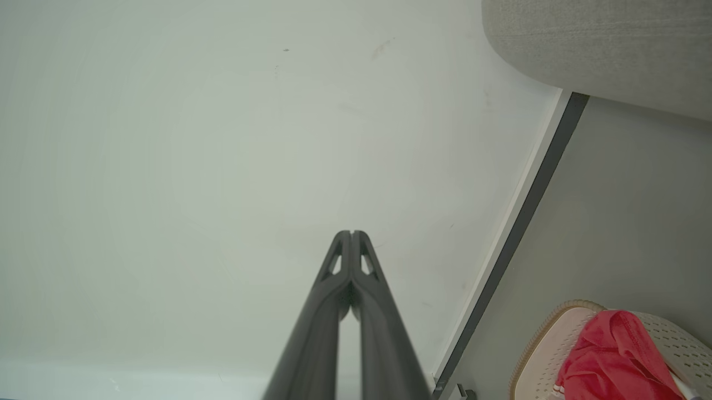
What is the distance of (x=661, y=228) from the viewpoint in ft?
1.294

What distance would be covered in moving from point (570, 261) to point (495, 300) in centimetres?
27.8

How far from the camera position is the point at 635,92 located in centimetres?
21.4

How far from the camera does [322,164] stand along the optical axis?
57.5 centimetres

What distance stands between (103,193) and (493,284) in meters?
0.989

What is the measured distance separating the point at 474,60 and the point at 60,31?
71.1 centimetres

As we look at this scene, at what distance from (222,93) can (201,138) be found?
0.336 feet

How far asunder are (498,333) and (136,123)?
100.1 cm

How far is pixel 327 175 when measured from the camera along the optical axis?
0.589 m

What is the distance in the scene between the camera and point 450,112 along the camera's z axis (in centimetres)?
53.2

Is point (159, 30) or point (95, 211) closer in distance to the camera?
point (159, 30)

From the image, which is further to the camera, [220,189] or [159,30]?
[220,189]

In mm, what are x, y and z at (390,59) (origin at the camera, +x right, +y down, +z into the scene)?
(62, -284, 480)

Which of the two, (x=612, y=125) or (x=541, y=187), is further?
(x=541, y=187)

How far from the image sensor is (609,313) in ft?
1.043

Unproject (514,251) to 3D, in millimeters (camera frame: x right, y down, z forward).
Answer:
(419, 85, 717)

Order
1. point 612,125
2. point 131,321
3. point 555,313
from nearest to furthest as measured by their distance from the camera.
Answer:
point 555,313 < point 612,125 < point 131,321

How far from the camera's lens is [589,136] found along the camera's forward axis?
0.526 meters

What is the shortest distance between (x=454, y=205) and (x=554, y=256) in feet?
0.796

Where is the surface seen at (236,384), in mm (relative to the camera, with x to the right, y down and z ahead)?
(-447, 621, 1006)

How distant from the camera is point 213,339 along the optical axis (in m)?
0.861

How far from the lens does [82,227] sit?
60.9 cm

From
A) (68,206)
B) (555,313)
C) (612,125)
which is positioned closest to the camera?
(555,313)
